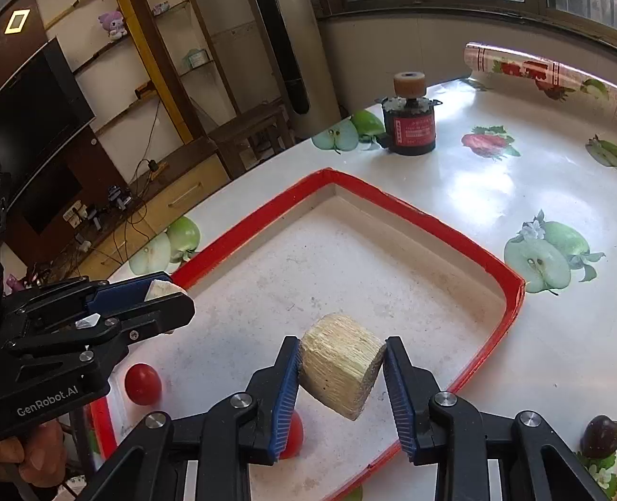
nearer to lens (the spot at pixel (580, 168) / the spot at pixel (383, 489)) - the spot at pixel (383, 489)
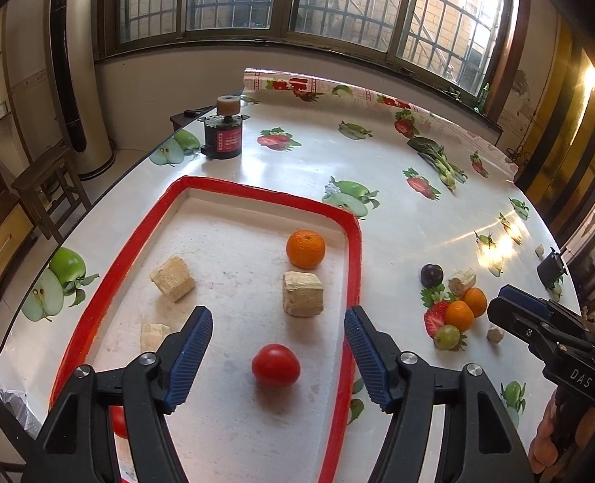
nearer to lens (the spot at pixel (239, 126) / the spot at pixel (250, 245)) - the spot at pixel (250, 245)
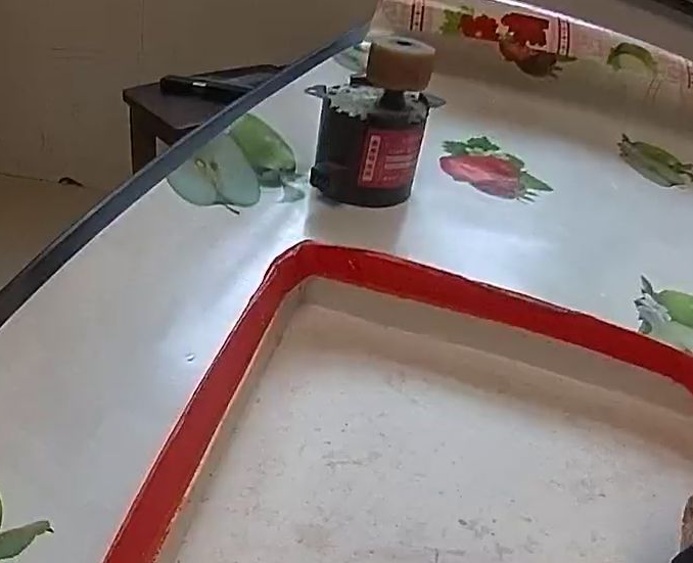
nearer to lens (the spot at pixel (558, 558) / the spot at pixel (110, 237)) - the spot at pixel (558, 558)
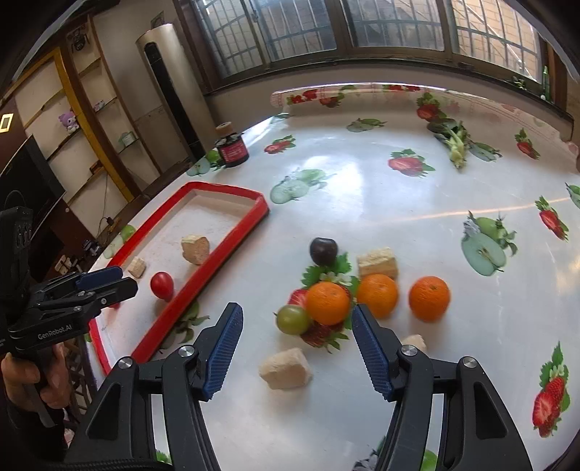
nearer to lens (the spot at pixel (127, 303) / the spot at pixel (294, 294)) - the spot at pixel (294, 294)
